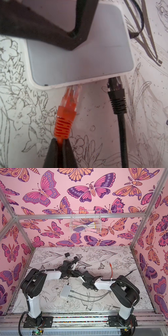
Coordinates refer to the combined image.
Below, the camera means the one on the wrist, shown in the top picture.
Give the depth of the black plug seen at (x=116, y=94) relative to the camera.
Answer:
Depth: 115 millimetres.
Give me the range from the camera to the surface at (x=59, y=166).
Answer:
Maybe 78 millimetres.
From the camera's point of view, which is nearer: the surface at (x=61, y=150) or the surface at (x=51, y=110)?
Answer:
That would be the surface at (x=61, y=150).
Checking: how far is the surface at (x=5, y=70) from my camera right now?
Answer:
82 millimetres.
the surface at (x=40, y=123) or the surface at (x=163, y=116) nearer to camera
Answer:
The nearer one is the surface at (x=40, y=123).
How far off is the surface at (x=59, y=166) from the black plug seen at (x=116, y=94)?
Answer:
About 74 millimetres apart.
